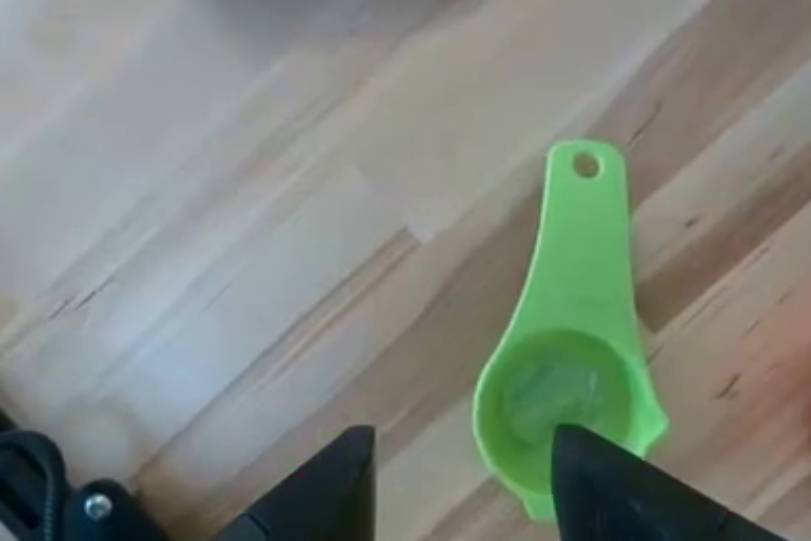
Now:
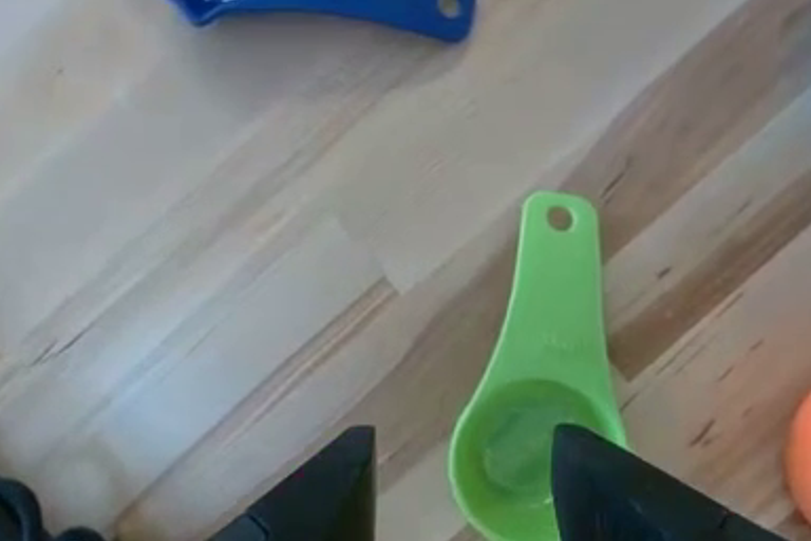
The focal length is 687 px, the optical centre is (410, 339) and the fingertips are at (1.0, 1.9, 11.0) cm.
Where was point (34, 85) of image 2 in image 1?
[47, 31]
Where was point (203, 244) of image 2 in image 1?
[220, 195]
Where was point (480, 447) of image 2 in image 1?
[504, 400]
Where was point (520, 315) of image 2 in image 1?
[545, 266]
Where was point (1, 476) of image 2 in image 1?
[22, 428]
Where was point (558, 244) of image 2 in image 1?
[584, 192]
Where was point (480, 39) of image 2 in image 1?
out of view
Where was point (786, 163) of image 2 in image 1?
out of view
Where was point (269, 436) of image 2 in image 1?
[288, 391]
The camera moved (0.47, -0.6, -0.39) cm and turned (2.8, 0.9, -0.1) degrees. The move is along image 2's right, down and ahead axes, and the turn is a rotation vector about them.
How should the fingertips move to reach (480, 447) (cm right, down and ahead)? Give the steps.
Match in image 1: (504, 400)
Lens distortion: small
With the camera's turn undone = (504, 400) rotated by (-2.8, -0.9, 0.1) degrees = (493, 434)
Parallax in x = 493 - 480 = 13 px
Pixels from centre = 493 - 410 = 83 px
Depth = (focal length * move right - pixels from centre * move ahead) / parallax = (687 * 0.47 - 83 * (-0.39)) / 13 = (322.89 - (-32.37)) / 13 = 355.26 / 13 = 27.3 cm
Right of the camera = (x - centre x) * depth / focal length = (480 - 410) * 27.3 / 687 = 2.8 cm
Down from the camera = (y - centre y) * depth / focal length = (447 - 339) * 27.3 / 687 = 4.3 cm
From the fingertips = (right, down, depth) - fingertips = (2.8, 4.3, 27.3) - (1.0, 1.9, 11.0) = (1.8, 2.4, 16.3) cm
Between the fingers? no
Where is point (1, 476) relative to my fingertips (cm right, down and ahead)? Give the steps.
Match in image 1: (22, 428)
Lens distortion: small, but the point shifts too little to triangulate reliably
Estimated depth: about 25.4 cm
Right of the camera: about -15.3 cm
Down from the camera: about 5.1 cm
From the fingertips = (right, down, depth) - fingertips = (-15.3, 5.1, 25.4) - (1.0, 1.9, 11.0) = (-16.3, 3.2, 14.4) cm
Between the fingers? no
